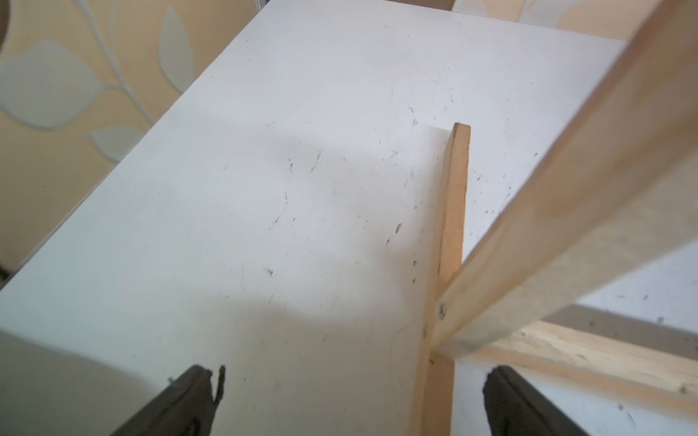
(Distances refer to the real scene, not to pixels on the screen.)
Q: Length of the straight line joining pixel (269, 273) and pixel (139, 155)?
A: 152 millimetres
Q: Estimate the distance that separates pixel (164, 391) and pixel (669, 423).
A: 211 millimetres
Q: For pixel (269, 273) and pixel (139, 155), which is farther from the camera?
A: pixel (139, 155)
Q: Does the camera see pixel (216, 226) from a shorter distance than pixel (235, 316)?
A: no
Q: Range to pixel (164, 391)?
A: 80 millimetres
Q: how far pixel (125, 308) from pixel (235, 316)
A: 61 millimetres
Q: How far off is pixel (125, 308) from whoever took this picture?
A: 157 millimetres
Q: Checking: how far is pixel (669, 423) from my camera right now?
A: 130 millimetres
